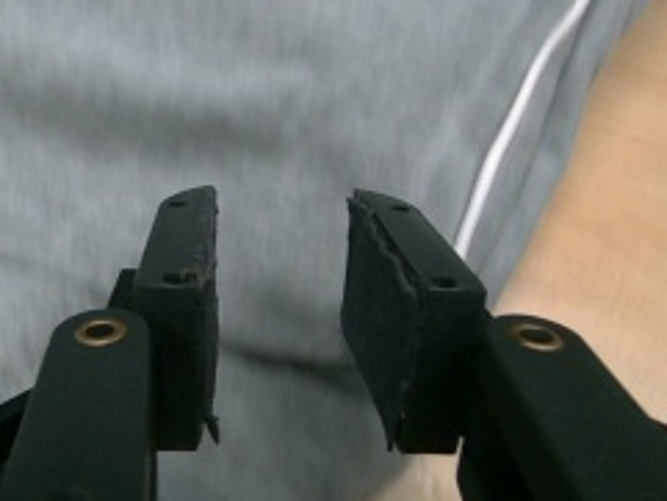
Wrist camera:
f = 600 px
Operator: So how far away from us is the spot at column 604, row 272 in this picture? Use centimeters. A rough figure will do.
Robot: 14
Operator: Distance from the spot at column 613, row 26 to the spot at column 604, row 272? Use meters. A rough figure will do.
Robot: 0.07
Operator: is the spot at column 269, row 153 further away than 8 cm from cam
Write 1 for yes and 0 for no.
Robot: 1
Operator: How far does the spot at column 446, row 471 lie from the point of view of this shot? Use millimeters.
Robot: 117
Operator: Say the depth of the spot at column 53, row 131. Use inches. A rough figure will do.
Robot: 5
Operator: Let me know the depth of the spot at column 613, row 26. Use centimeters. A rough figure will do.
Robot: 16
